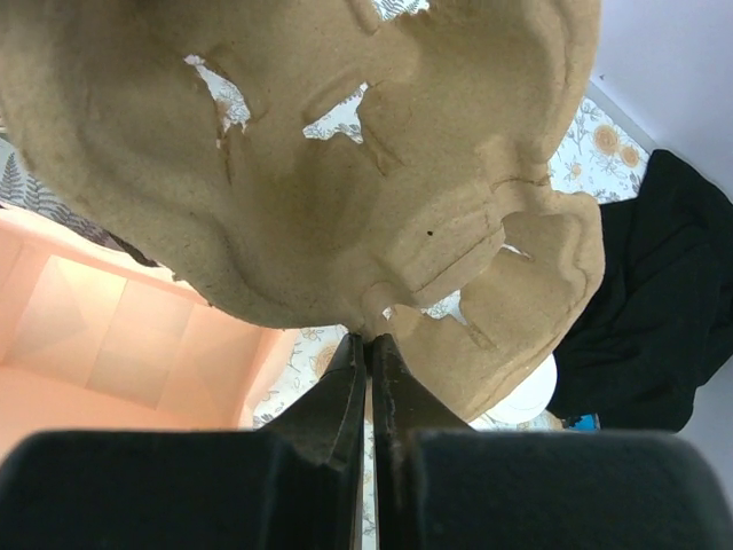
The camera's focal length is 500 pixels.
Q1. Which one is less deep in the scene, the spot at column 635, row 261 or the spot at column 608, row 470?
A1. spot at column 608, row 470

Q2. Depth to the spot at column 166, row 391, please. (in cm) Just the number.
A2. 47.4

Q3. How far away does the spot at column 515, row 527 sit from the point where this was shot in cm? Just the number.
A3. 2.9

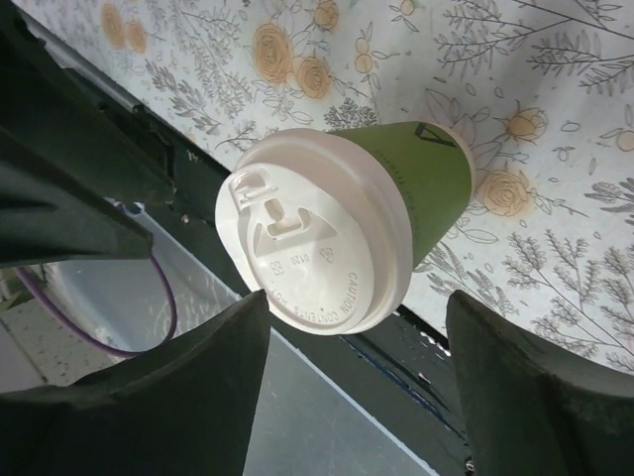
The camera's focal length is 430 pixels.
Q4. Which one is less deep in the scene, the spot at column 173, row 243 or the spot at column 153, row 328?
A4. spot at column 173, row 243

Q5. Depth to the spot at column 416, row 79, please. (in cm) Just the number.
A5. 24.2

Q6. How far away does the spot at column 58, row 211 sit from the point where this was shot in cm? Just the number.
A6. 15.9

